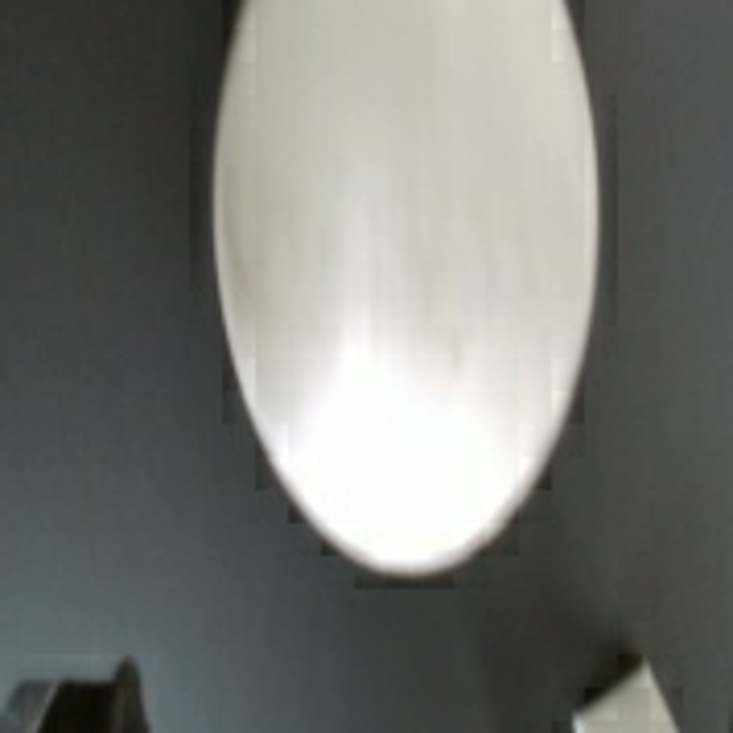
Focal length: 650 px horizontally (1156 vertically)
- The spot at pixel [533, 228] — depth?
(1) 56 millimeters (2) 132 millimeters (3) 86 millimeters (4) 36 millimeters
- (3) 86 millimeters
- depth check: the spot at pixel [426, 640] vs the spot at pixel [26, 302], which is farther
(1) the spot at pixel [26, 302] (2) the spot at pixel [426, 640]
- (2) the spot at pixel [426, 640]
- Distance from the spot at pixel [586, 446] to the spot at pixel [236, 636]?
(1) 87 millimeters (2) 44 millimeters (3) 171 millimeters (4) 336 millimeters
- (1) 87 millimeters
